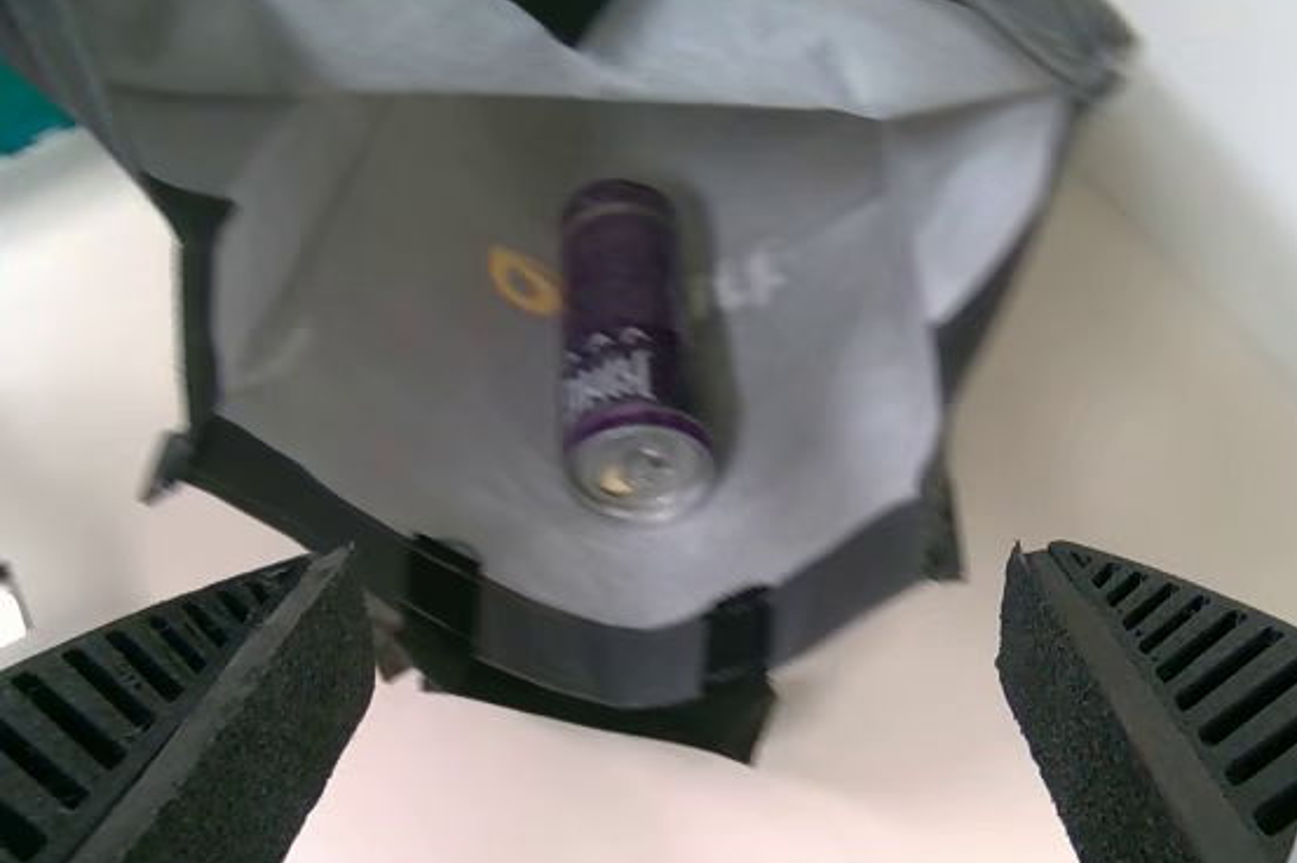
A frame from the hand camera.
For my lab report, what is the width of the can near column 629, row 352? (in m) about 0.047 metres
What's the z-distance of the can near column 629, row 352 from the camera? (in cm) about 34.0 centimetres
